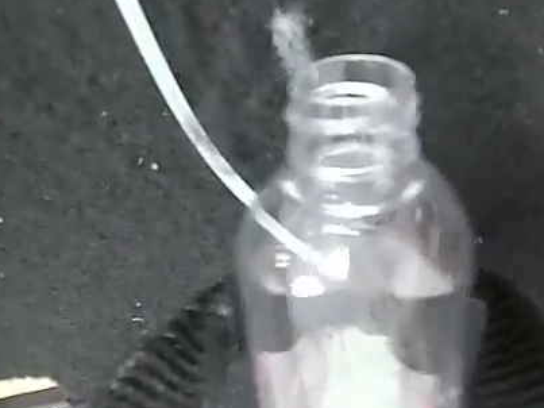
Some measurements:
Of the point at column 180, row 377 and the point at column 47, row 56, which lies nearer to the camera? the point at column 180, row 377
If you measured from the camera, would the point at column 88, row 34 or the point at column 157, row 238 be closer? the point at column 88, row 34
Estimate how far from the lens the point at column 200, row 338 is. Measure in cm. around 11.0 centimeters
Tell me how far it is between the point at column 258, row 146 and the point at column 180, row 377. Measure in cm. around 4.8 centimeters
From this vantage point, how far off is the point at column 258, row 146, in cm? around 12.6 centimeters
